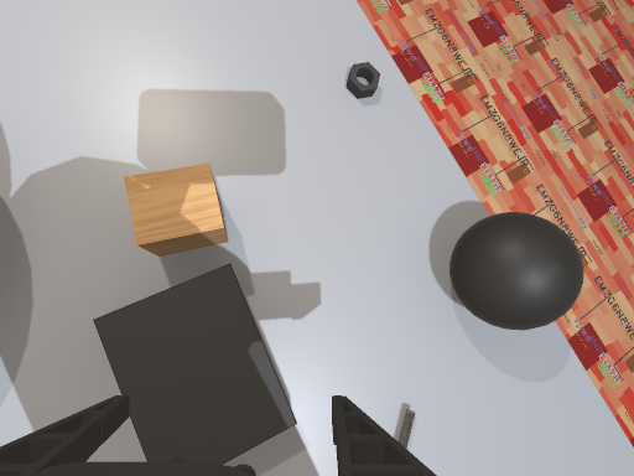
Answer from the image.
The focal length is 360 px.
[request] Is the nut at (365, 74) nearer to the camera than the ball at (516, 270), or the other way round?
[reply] The ball
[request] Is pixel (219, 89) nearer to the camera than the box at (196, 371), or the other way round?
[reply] The box at (196, 371)
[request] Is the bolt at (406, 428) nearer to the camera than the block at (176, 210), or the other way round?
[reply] The block
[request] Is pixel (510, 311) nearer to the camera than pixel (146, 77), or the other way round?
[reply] Pixel (510, 311)
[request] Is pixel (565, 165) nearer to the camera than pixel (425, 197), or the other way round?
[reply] Pixel (425, 197)
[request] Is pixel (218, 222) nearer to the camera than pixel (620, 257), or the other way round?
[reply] Pixel (218, 222)
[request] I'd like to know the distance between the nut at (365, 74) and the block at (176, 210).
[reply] Around 15.9cm
